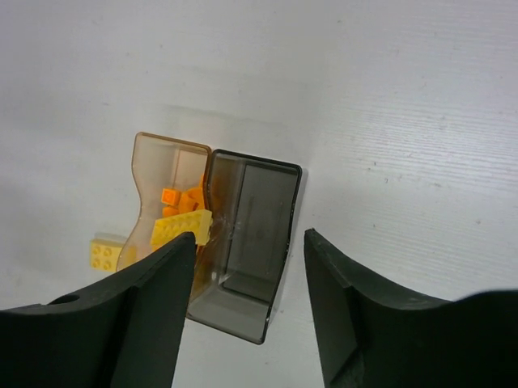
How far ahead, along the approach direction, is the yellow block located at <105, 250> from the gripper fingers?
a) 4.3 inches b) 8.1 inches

a) 4.3 inches

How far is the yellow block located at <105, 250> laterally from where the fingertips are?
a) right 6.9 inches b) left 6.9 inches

b) left 6.9 inches

